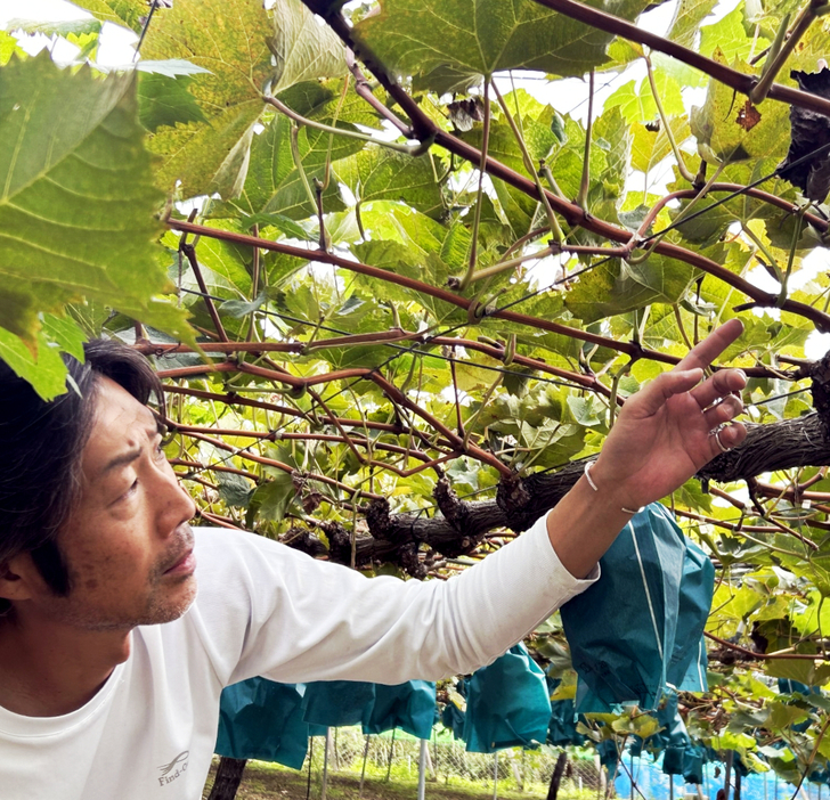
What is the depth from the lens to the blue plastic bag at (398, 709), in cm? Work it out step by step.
Opposite edges: (363, 716), (435, 716)
Actual size across the view ~ 25.4 cm
Size in the image = 435 - 363 = 72 px
Focal length ~ 790 px
Depth = focal length * actual size / size in the image = 790 * 25.4 / 72 = 278.7 cm
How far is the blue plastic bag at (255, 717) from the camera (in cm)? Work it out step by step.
Opposite edges: (218, 726), (308, 725)
Actual size across the view ~ 28.9 cm
Size in the image = sqrt((308 - 218)**2 + (726 - 725)**2) = 90 px
Depth = focal length * actual size / size in the image = 790 * 28.9 / 90 = 253.7 cm
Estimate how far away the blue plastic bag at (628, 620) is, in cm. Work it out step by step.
Opposite edges: (649, 504), (649, 709)
Actual size across the view ~ 26.5 cm
Size in the image = 709 - 504 = 205 px
Depth = focal length * actual size / size in the image = 790 * 26.5 / 205 = 102.1 cm
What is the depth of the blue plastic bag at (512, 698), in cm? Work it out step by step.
Opposite edges: (517, 643), (516, 746)
Actual size across the view ~ 34.7 cm
Size in the image = sqrt((517 - 516)**2 + (746 - 643)**2) = 103 px
Depth = focal length * actual size / size in the image = 790 * 34.7 / 103 = 266.1 cm
